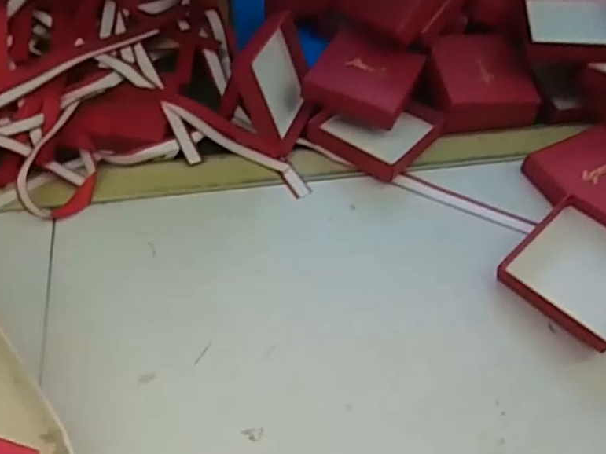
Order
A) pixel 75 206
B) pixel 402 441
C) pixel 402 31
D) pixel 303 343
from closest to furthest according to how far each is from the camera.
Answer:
pixel 402 441, pixel 303 343, pixel 75 206, pixel 402 31

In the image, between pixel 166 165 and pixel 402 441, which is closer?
pixel 402 441

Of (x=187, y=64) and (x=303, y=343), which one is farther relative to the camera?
(x=187, y=64)

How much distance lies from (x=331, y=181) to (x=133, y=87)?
20.4cm

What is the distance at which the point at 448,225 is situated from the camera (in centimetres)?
47.1

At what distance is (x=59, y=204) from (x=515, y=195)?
39.0 cm

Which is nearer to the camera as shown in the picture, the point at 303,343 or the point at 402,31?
the point at 303,343

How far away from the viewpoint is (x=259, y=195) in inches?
19.63

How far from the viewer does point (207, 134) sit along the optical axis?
0.528 meters

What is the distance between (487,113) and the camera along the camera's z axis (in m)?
0.536

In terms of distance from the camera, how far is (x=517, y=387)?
16.03 inches

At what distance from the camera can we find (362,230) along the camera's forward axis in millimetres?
481

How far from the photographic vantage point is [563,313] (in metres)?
0.420

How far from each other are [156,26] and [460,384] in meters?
0.447

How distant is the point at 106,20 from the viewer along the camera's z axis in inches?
23.11

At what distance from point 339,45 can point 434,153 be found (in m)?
0.137

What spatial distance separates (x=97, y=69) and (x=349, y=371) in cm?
35.8

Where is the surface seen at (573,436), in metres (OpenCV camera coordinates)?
(0.181, 0.140, 0.393)

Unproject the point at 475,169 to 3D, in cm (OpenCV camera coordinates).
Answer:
(15.7, -5.3, 53.4)

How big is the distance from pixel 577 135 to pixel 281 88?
0.275 meters

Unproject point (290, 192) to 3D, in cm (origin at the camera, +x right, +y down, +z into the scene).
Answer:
(-1.1, -3.0, 50.3)

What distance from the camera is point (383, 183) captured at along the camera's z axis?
506 mm

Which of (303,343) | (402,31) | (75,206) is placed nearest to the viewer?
(303,343)
